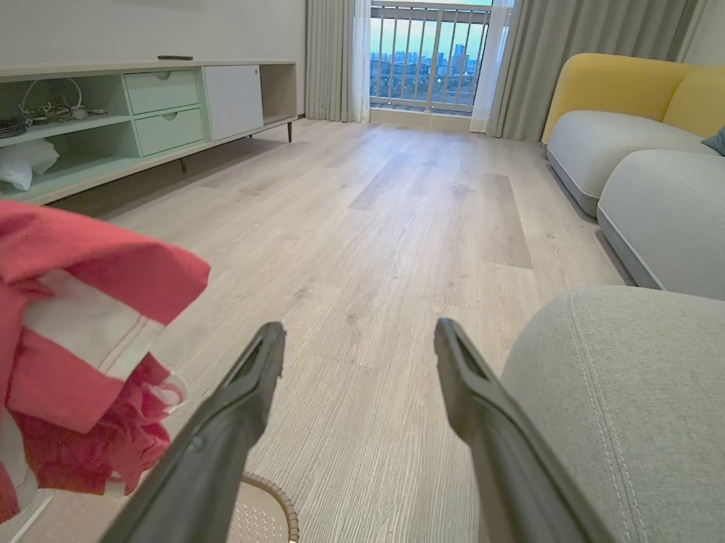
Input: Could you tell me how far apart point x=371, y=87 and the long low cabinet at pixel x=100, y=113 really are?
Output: 2.90 m.
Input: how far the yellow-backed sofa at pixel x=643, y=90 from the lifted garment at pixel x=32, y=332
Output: 3.05 m.
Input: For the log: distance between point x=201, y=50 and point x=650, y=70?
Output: 2.66 m.
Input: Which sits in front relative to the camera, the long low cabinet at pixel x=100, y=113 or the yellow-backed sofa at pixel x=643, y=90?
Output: The long low cabinet.
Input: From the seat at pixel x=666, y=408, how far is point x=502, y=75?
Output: 3.67 m.
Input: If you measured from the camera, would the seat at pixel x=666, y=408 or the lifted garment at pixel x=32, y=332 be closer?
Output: The lifted garment.
